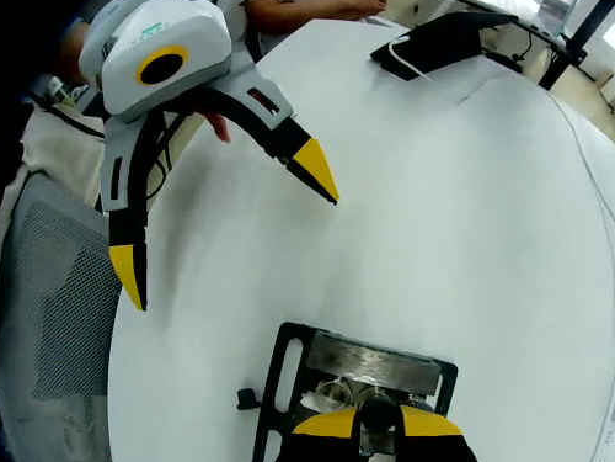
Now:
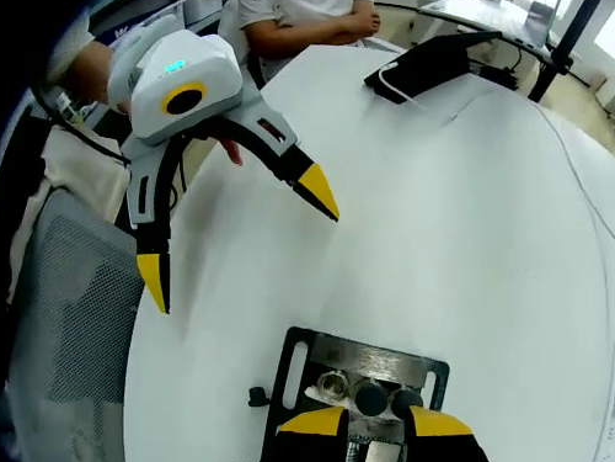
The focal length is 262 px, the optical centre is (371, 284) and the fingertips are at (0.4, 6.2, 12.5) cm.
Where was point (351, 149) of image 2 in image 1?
[354, 127]
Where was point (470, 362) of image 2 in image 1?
[478, 364]
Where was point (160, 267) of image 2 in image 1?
[134, 260]
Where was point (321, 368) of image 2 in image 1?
[319, 375]
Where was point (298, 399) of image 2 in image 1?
[291, 402]
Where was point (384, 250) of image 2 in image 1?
[388, 239]
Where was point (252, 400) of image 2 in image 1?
[241, 403]
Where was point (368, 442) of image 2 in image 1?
[370, 454]
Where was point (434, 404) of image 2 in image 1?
[439, 410]
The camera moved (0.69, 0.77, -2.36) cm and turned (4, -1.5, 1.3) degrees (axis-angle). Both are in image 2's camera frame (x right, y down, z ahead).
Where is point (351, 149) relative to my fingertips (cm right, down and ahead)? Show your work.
Match in image 1: (354, 127)
Lens distortion: too large to triangulate
Depth by eye ≈ 26.4 cm
Right of the camera ≈ -2.3 cm
Down from the camera ≈ -15.1 cm
Offset = (right, down, depth) − fingertips = (-2.3, -15.1, 26.4) − (0.4, 6.2, 12.5) = (-2.7, -21.3, 13.9) cm
Would the fingertips close on that exact spot? no
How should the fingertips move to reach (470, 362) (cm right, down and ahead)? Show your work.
Match in image 1: (478, 364)
Lens distortion: significant, but it mostly cancels in the depth
Corrected for the turn = (478, 364) rotated by (-4, 1.5, -1.3) degrees = (491, 383)
Parallax in x = 491 − 470 = 21 px
Pixels from centre = 491 − 371 = 120 px
Depth = (focal length × move right − pixels from centre × move ahead) ÷ parallax = (262 × 0.69 − 120 × (-2.36)) ÷ 21 = (180.78 − (-283.2)) ÷ 21 = 463.98 ÷ 21 = 22.1 cm
Right of the camera ≈ 9.1 cm
Down from the camera ≈ 7.2 cm
Offset = (right, down, depth) − fingertips = (9.1, 7.2, 22.1) − (0.4, 6.2, 12.5) = (8.7, 1.0, 9.6) cm
Would the fingertips close on that exact spot? no
